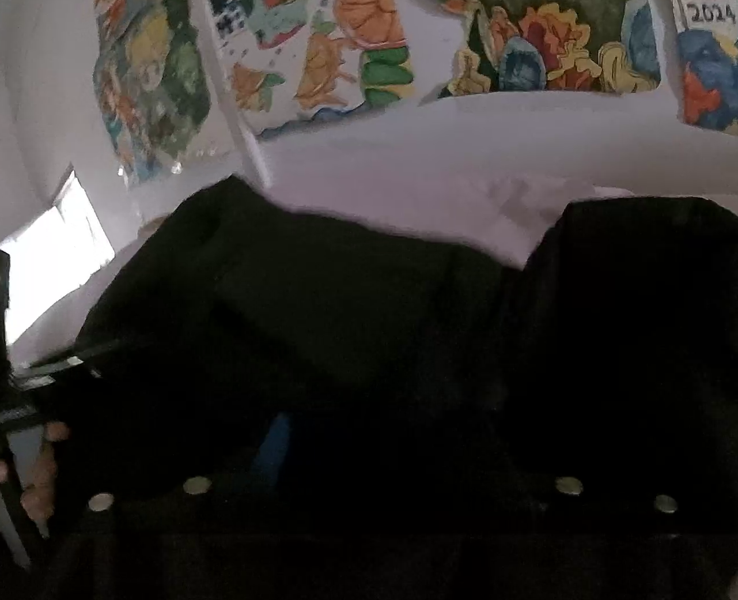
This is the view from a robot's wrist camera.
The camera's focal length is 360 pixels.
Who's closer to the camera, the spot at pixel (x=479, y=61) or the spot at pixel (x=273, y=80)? the spot at pixel (x=479, y=61)
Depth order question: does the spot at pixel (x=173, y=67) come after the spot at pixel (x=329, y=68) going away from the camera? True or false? true
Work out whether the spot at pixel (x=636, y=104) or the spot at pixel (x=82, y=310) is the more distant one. the spot at pixel (x=82, y=310)
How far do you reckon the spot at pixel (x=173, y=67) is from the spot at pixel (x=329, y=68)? 13.2 in
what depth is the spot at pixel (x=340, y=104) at 14.8 in
